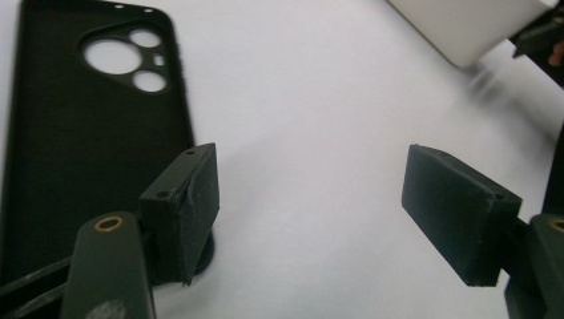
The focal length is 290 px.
Looking through the camera, the long white bin at (466, 25) is about 0.321 metres away.
The camera's distance to the spot at (358, 156) is greater than its distance to the spot at (132, 194) by 0.076 metres.
The distance between the camera and the case at (85, 145) comes out to 0.141 metres.
The distance between the camera and the spot at (544, 168) comes out to 0.324 metres.
The photo places the spot at (141, 28) at a depth of 0.190 metres.
The distance between the lens and the spot at (127, 134) is 0.151 metres.
The camera depth at the spot at (371, 32) is 0.314 metres.
